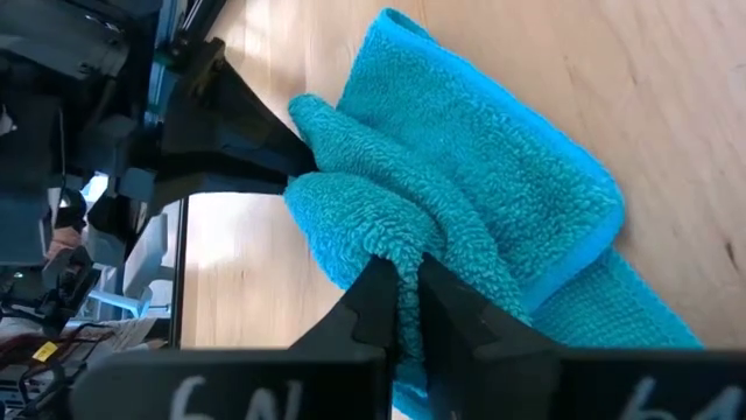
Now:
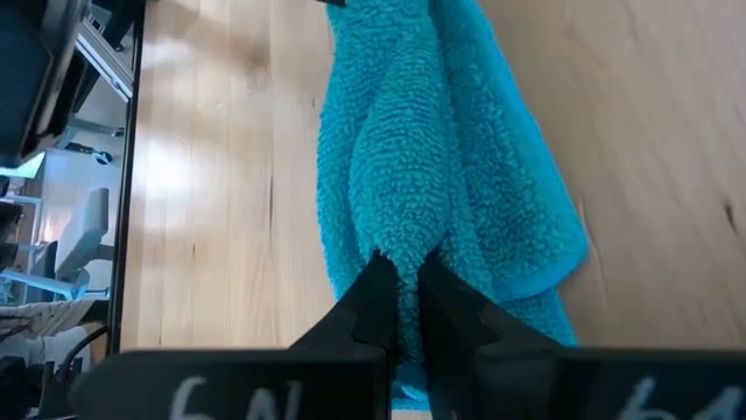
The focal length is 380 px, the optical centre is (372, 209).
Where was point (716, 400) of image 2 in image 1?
on the gripper
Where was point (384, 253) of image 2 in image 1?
on the gripper
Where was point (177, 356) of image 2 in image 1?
on the gripper
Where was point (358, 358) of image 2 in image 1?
on the gripper
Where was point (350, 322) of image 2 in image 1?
on the gripper
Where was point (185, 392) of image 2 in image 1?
on the gripper
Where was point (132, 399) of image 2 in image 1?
on the gripper
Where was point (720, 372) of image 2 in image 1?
on the gripper
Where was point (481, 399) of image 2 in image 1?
on the gripper
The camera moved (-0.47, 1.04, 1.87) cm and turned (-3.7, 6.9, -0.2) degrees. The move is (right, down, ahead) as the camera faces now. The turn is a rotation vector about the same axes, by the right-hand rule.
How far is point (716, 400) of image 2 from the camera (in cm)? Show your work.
In image 1: it moves with the camera, so can't triangulate
Depth by eye ~ 3.6 cm
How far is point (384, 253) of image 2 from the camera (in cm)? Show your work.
In image 1: it moves with the camera, so can't triangulate
Depth by eye ~ 10.0 cm
